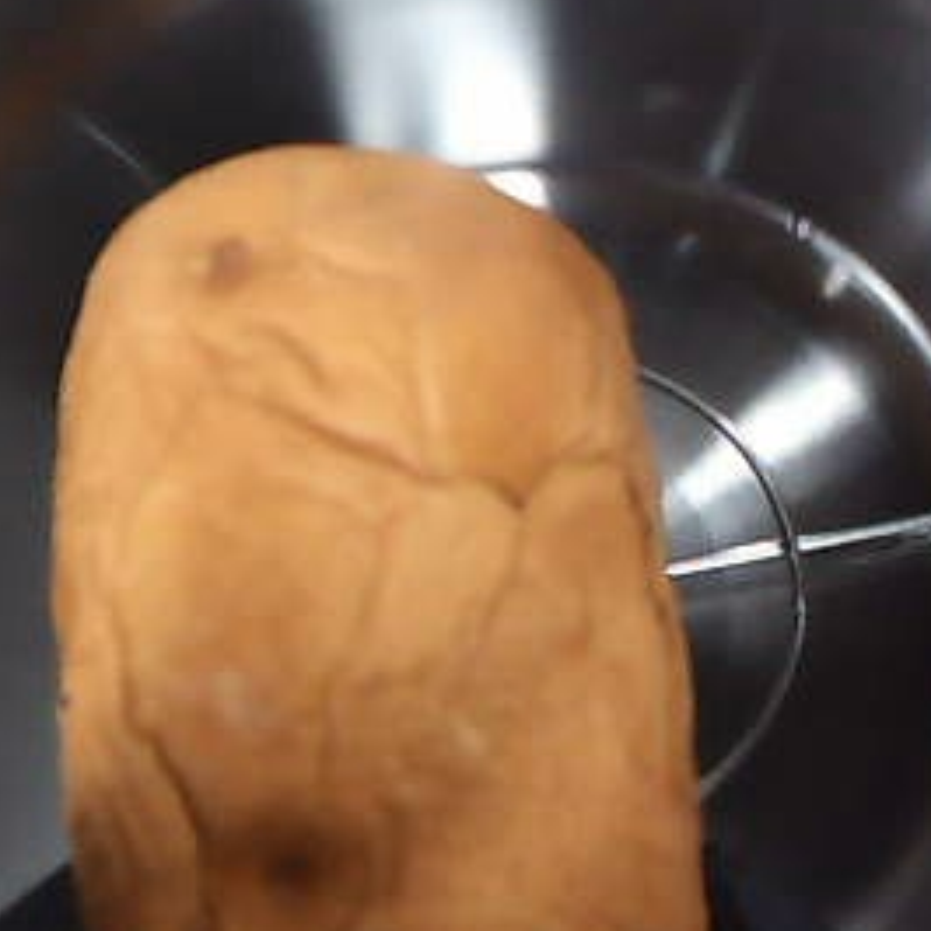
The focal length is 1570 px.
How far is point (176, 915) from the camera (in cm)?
10.0
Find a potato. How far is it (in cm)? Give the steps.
Location: (372, 782)
Edges: (60, 772), (692, 720)
Size in pixels = √((692 − 60)² + (772 − 720)²) = 634 px
True size ≈ 4.3 cm
Depth = focal length × true size / size in pixels = 1570 × 4.3 / 634 = 10.6 cm
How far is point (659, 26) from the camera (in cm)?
16.7
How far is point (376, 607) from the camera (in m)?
0.102
